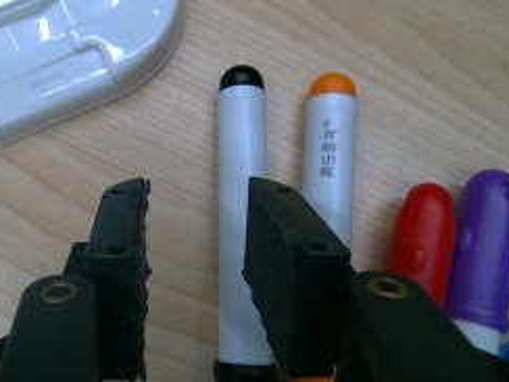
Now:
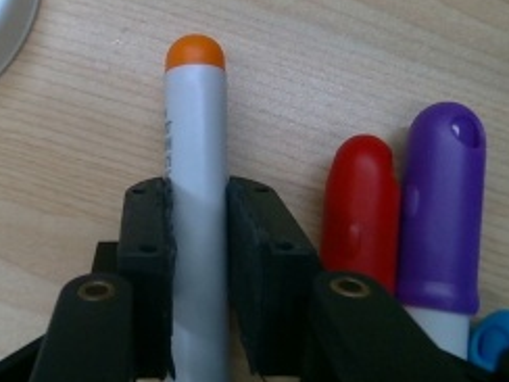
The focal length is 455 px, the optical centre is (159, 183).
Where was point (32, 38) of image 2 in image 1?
[170, 63]
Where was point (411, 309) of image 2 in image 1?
[455, 320]
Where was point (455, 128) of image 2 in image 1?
[503, 189]
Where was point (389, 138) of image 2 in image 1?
[449, 189]
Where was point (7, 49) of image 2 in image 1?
[153, 67]
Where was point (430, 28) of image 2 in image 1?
[484, 113]
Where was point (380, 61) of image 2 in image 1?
[443, 131]
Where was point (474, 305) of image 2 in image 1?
[506, 326]
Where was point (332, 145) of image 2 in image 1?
[400, 189]
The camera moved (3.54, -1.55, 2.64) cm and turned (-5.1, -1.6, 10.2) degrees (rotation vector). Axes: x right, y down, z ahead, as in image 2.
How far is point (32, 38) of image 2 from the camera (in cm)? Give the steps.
Same point in image 1: (170, 63)
Lens distortion: small
With the camera's turn undone = (170, 63) rotated by (5.1, 1.6, -10.2) degrees = (157, 17)
Shift in x = 157 - 32 = 125 px
Pixels from centre = 157 - 159 = -2 px
Depth = (focal length * move right - pixels from centre * move ahead) / shift = (455 * 3.54 - (-2) * 2.64) / 125 = (1610.7 - (-5.28)) / 125 = 1615.98 / 125 = 12.9 cm
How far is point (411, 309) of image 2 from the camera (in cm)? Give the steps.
Same point in image 1: (455, 320)
Lens distortion: small
With the camera's turn undone = (455, 320) rotated by (5.1, 1.6, -10.2) degrees = (484, 224)
Shift in y = 224 - 309 = -85 px
Pixels from centre = 224 - 183 = 41 px
Depth = (focal length * move down - pixels from centre * move ahead) / shift = (455 * (-1.55) - 41 * 2.64) / (-85) = (-705.25 - 108.24) / (-85) = -813.49 / (-85) = 9.6 cm
